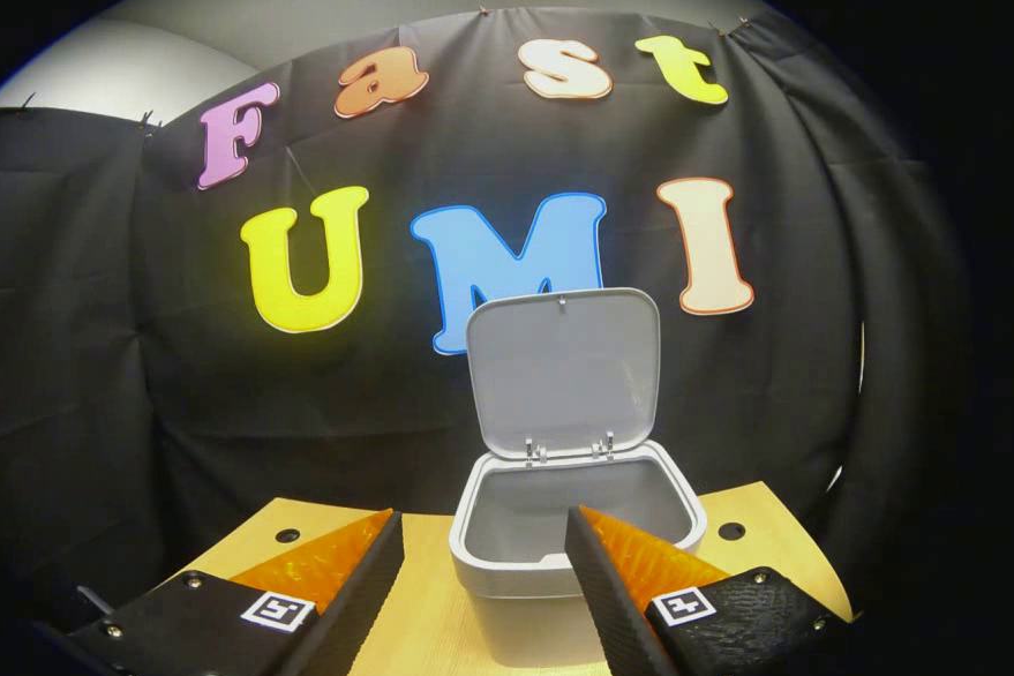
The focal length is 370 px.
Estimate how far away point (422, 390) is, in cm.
63.2
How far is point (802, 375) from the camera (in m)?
0.57
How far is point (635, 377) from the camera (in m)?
0.34
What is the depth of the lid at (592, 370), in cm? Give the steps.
Actual span ≈ 19.0 cm
Opposite edges: (472, 382), (659, 364)
Span in pixels = √((659 − 472)² + (382 − 364)²) = 188 px
Distance from the camera = focal length × actual span / span in pixels = 370 × 19.0 / 188 = 37.4 cm
